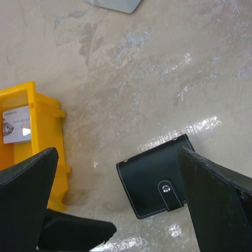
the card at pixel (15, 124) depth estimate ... 13.3 in
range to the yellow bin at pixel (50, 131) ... 11.9 in
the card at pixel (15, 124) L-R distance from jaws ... 6.5 in left
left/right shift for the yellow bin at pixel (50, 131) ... 3.8 in left
